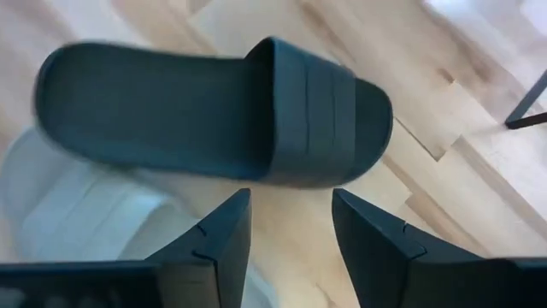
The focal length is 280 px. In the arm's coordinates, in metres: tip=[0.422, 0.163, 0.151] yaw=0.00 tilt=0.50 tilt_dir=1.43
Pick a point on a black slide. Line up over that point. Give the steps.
Black slide: pixel (214, 111)
Where the gripper would land: (272, 196)
Offset right in the picture ~ -0.049 m
Offset up in the picture ~ 0.064 m
Picture right, in the arm's axes = (cos(yaw), sin(yaw)) = (cos(0.00), sin(0.00)) = (1.000, 0.000)
Picture up, in the arm's axes = (-sin(yaw), cos(yaw)) = (0.000, 1.000)
Move = offset right * picture right + offset up * picture up = -0.049 * (1.000, 0.000) + 0.064 * (0.000, 1.000) = (-0.049, 0.064) m
New position = tip + move = (0.422, 0.163) + (-0.049, 0.064) = (0.373, 0.227) m
Length of the move = sqrt((-0.049)**2 + 0.064**2) = 0.081 m
Lined up before the move (within 0.02 m)? 0.081 >= 0.02, so no
